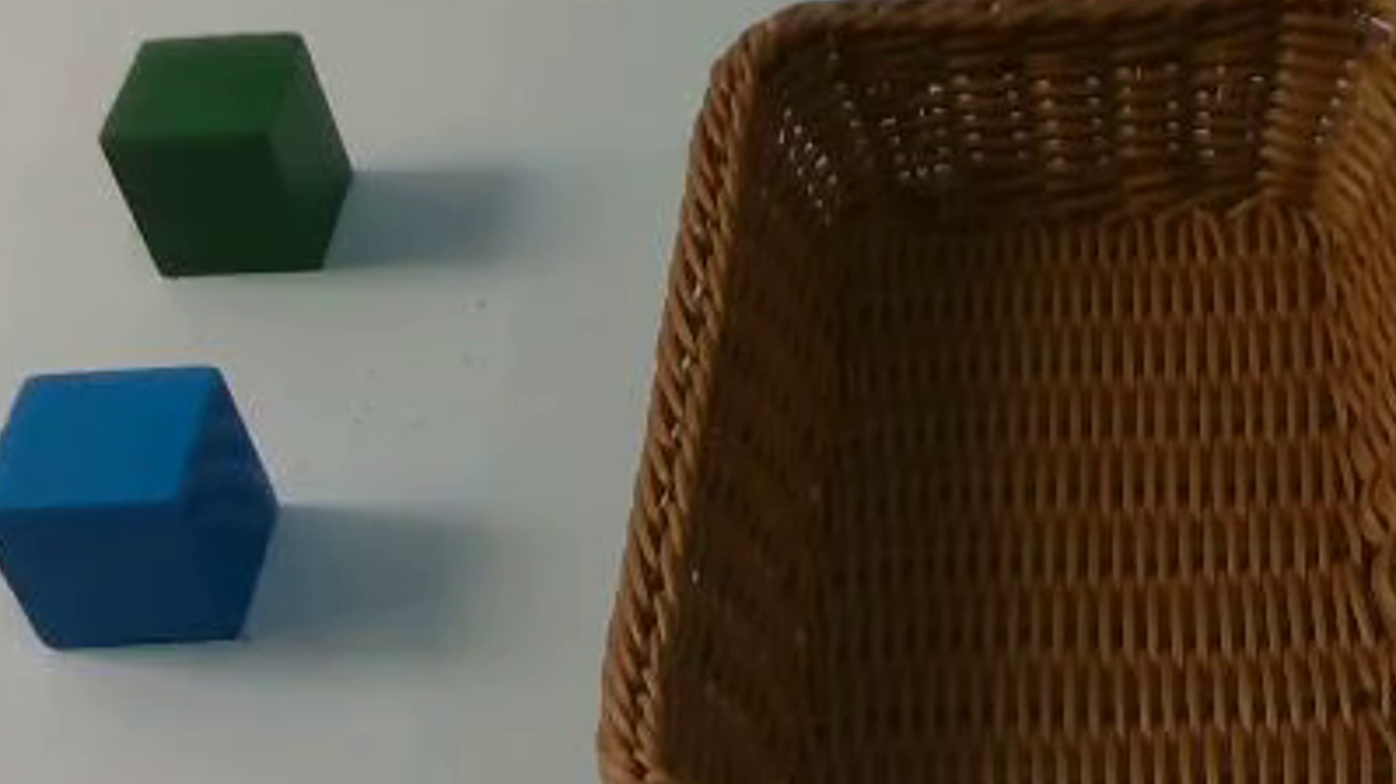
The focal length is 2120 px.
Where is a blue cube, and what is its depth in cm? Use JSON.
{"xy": [120, 505], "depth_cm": 50.7}
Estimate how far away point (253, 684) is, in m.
0.533
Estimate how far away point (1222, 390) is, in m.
0.567
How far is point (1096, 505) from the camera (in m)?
0.544
